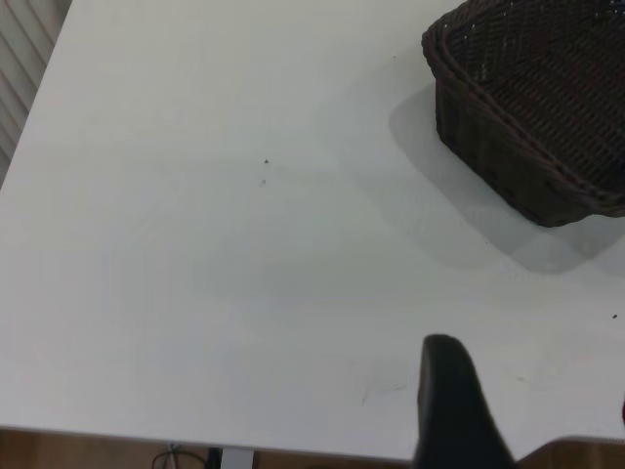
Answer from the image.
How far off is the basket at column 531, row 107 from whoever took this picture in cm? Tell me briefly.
Depth: 51.9 cm.
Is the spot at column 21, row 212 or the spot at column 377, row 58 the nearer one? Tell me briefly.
the spot at column 21, row 212
